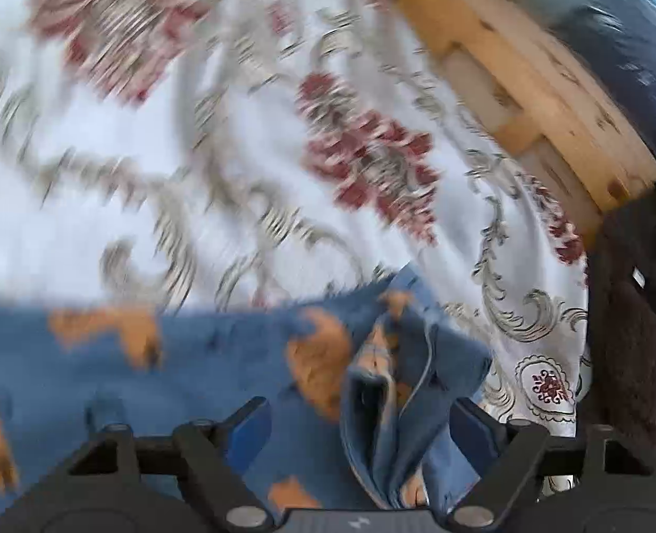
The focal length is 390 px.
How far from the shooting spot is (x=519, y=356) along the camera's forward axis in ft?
1.118

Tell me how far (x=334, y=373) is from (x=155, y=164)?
0.541 ft

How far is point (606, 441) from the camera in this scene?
0.220ft

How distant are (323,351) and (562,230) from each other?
0.311 metres

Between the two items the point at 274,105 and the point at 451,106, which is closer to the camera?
the point at 274,105

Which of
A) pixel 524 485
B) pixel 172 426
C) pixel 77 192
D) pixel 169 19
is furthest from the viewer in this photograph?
pixel 169 19

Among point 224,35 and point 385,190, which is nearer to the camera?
point 224,35

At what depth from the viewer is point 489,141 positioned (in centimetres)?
39.6

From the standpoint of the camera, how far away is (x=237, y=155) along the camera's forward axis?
262mm

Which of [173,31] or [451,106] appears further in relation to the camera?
[451,106]

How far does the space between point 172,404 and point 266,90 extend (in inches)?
10.58

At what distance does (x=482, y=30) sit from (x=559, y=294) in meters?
0.392

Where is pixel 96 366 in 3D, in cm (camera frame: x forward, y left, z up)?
(13.2, 9.4, -3.7)

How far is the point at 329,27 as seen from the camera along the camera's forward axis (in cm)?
35.6

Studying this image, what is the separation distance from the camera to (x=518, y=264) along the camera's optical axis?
359 mm

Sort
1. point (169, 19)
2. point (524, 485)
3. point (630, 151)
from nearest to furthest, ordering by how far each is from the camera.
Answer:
point (524, 485)
point (169, 19)
point (630, 151)

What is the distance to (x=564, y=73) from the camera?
0.428 metres

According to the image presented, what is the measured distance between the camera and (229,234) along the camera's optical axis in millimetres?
221

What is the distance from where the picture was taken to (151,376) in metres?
0.148

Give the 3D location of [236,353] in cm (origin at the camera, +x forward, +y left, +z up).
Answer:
(18.0, 4.5, -4.1)

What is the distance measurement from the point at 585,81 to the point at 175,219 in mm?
547

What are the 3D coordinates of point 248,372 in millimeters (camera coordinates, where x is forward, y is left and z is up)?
(179, 39, -50)

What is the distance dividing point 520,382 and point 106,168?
38.1 cm
